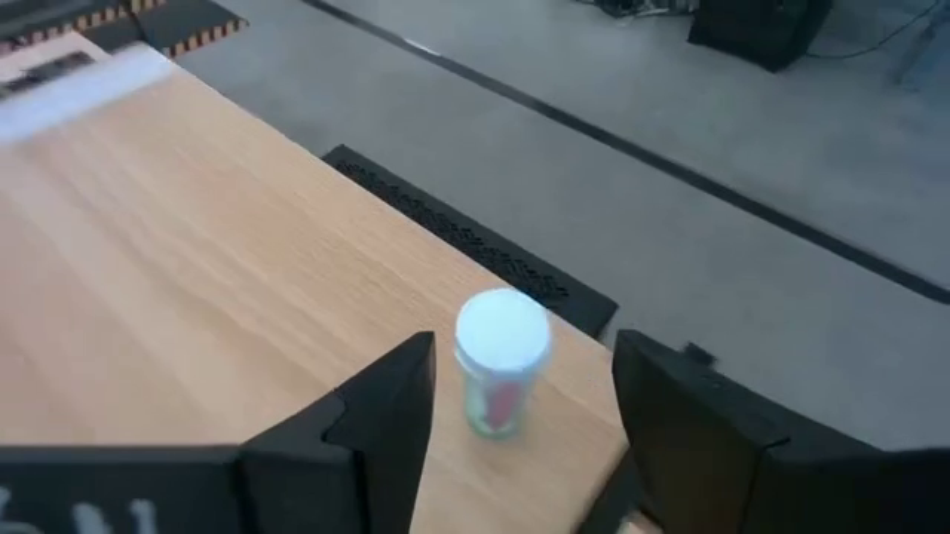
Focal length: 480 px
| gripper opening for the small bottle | 2.4 centimeters. |
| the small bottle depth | 13.1 centimeters. |
